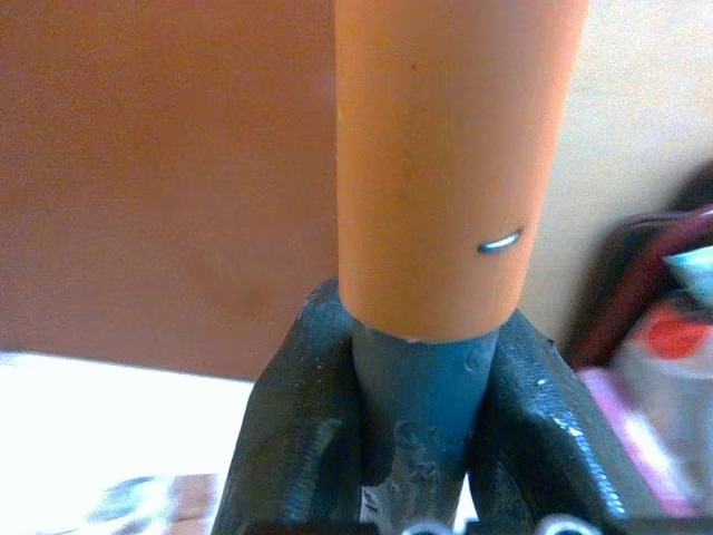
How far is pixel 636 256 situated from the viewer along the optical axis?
856 millimetres

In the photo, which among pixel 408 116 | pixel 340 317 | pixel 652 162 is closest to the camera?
pixel 408 116

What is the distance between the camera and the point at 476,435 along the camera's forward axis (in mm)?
70

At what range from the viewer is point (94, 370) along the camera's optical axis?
1.014 m

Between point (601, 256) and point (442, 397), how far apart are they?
976mm

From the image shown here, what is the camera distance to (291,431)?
0.059 metres

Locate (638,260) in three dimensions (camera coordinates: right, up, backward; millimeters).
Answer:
(518, 19, -845)

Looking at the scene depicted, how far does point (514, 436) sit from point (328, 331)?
0.030m

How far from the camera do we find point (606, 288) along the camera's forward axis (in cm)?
90.2

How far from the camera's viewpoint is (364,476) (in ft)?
0.248

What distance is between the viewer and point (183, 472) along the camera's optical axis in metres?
0.875

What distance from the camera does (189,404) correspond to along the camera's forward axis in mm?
1005

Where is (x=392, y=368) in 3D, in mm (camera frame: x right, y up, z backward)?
(4, -13, -61)

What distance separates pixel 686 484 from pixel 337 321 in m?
0.828

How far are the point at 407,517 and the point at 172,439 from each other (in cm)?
98.5

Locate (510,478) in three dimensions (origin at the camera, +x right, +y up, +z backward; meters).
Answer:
(0.021, -0.029, -0.062)

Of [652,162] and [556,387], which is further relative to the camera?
[652,162]

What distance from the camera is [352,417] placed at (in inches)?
2.56

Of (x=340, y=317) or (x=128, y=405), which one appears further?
(x=128, y=405)

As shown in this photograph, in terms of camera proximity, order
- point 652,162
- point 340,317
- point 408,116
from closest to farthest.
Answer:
point 408,116
point 340,317
point 652,162

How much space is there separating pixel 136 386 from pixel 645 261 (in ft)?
3.541

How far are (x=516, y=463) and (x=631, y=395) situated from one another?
0.910 meters

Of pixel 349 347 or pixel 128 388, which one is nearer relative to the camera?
pixel 349 347
